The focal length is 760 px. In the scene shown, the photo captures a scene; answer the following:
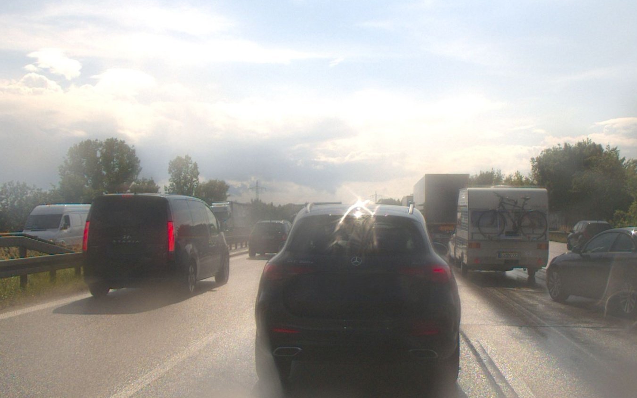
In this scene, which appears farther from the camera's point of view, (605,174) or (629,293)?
(605,174)

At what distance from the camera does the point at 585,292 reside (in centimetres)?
1385

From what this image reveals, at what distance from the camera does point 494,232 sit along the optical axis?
19.7 meters

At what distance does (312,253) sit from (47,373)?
319 centimetres

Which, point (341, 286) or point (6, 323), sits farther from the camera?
point (6, 323)

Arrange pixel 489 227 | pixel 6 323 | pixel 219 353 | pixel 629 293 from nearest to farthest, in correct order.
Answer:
pixel 219 353 < pixel 6 323 < pixel 629 293 < pixel 489 227

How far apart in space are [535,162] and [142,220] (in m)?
68.0

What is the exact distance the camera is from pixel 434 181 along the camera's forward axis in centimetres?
4333

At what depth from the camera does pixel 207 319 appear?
38.2 ft

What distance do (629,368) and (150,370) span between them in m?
4.99

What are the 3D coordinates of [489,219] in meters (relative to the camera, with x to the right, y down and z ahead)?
(4.52, 0.51, 19.90)

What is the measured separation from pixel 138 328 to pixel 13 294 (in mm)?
4506

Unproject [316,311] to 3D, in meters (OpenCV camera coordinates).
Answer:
(-0.01, 0.88, 6.25)

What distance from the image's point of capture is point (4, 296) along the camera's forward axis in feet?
45.0

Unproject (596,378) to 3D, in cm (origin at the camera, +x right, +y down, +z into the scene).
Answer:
(271, 167, 728)

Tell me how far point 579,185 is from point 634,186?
4.54 metres

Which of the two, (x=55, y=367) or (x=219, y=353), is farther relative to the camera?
(x=219, y=353)

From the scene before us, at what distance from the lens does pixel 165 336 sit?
10107mm

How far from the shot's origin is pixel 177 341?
9662mm

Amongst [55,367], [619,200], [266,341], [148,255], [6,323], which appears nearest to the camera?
[266,341]

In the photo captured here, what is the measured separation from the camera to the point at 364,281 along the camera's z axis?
6.26m

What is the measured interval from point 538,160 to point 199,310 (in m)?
67.5

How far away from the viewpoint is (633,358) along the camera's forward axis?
27.8 feet
